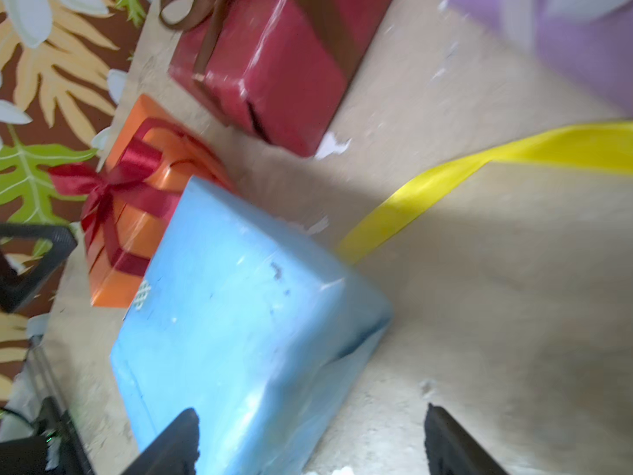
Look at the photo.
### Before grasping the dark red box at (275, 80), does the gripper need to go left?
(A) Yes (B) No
A

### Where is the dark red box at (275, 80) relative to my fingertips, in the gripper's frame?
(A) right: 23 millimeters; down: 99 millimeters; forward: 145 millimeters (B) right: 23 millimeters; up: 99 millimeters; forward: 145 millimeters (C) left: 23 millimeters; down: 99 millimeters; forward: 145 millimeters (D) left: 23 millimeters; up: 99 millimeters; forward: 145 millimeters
D

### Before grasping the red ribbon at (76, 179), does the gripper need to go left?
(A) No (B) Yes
B

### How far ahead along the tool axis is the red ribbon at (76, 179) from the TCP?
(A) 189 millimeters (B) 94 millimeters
A

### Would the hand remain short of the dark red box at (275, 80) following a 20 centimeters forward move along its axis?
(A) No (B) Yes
A

